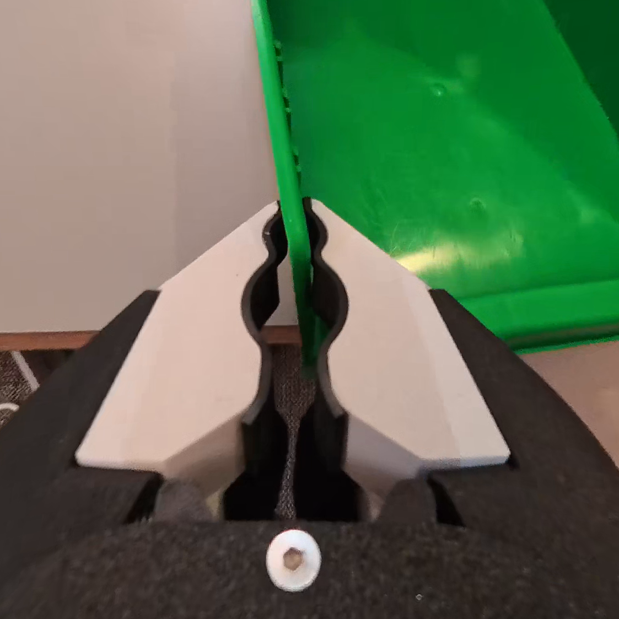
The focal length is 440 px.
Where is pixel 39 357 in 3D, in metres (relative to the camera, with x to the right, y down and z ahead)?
(-0.237, 0.037, 0.392)

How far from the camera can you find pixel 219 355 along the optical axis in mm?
82

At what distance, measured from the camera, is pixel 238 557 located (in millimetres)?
54

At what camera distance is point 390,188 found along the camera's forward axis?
0.22 metres

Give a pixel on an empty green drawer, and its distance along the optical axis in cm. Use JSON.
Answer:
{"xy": [459, 95], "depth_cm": 23.8}

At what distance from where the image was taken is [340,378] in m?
0.08

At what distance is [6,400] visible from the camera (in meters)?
0.81

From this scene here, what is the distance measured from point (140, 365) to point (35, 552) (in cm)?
3.0

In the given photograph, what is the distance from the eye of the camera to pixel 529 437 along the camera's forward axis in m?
0.07

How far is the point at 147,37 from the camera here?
0.24 m

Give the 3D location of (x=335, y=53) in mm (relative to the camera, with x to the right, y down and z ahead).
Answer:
(15, -153, 243)

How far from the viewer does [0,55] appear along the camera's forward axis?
0.23 m
